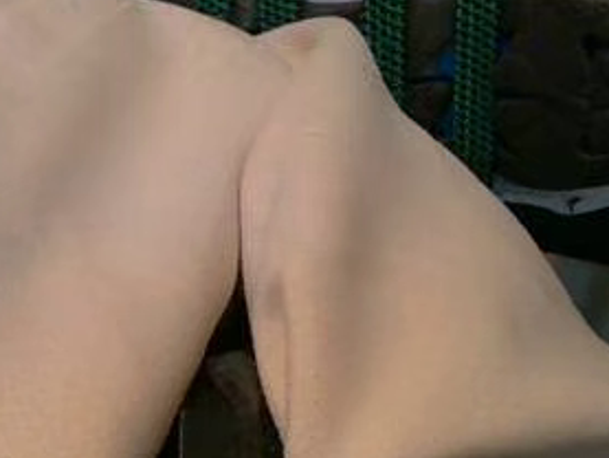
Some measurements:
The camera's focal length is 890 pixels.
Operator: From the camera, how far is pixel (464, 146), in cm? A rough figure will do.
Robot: 30 centimetres.
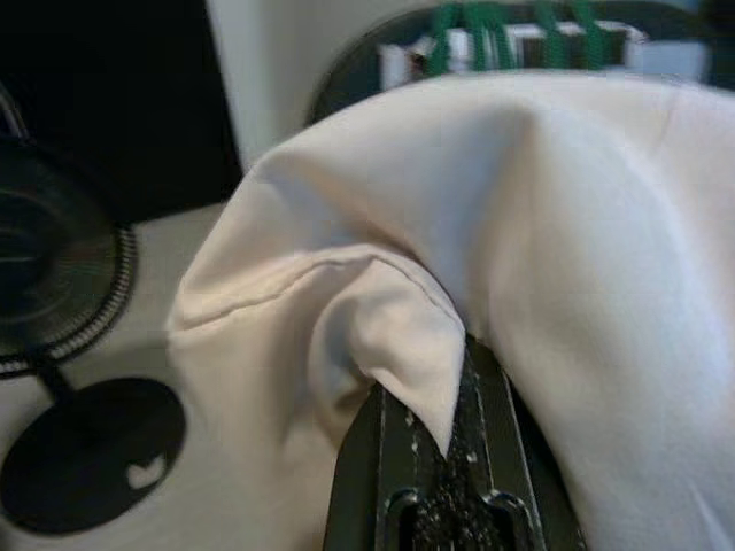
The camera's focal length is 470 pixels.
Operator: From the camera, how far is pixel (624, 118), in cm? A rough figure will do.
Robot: 8 centimetres.
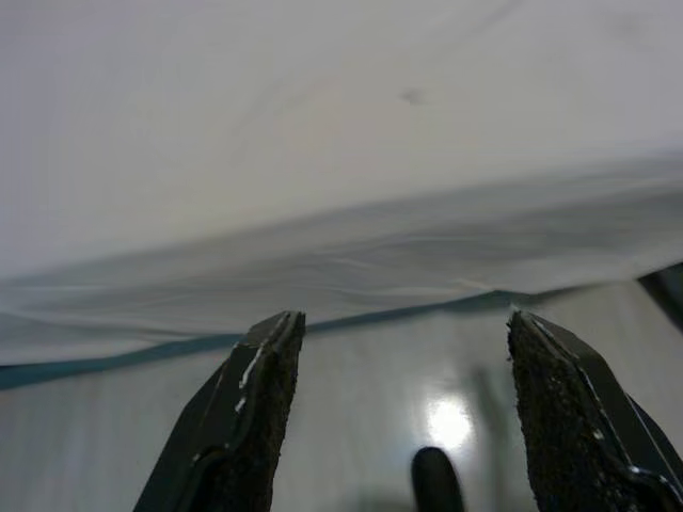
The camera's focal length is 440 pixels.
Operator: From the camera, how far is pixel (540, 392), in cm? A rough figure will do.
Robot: 9 centimetres.
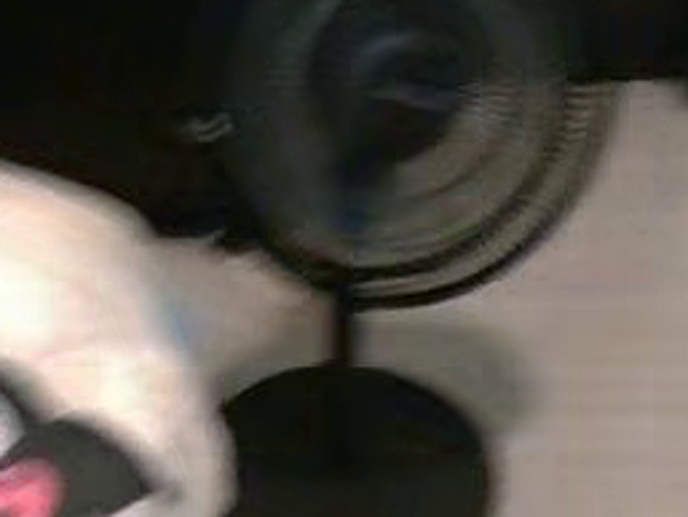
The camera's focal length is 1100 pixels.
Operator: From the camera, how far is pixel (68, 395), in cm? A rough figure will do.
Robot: 56 centimetres.
